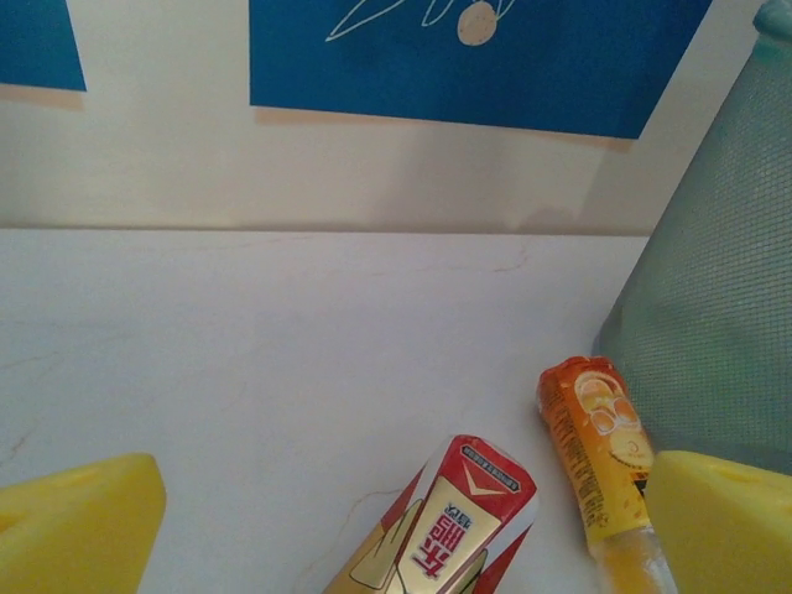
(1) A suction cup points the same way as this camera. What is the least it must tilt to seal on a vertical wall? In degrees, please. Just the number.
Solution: 41
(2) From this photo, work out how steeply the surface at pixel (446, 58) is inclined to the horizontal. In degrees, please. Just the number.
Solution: 89
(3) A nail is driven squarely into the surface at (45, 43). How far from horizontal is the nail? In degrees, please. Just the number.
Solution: 0
